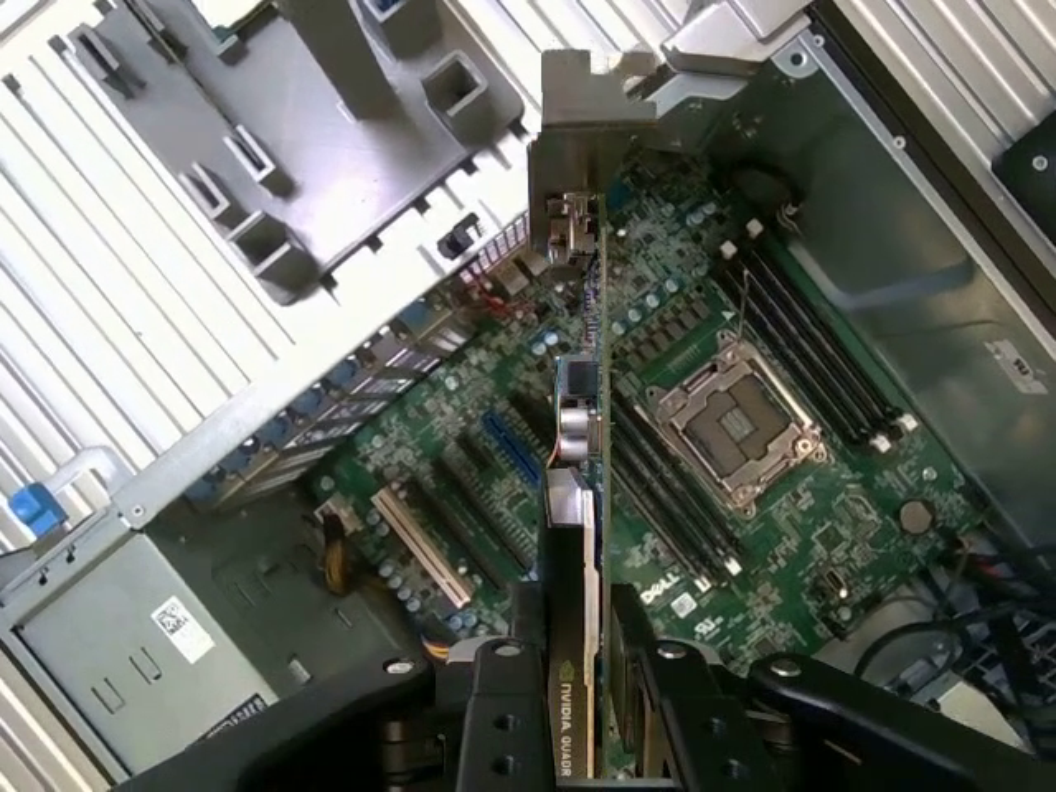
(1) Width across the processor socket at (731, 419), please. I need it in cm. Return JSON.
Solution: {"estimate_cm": 7.5}
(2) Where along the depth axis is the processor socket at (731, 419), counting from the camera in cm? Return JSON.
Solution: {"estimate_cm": 39.7}
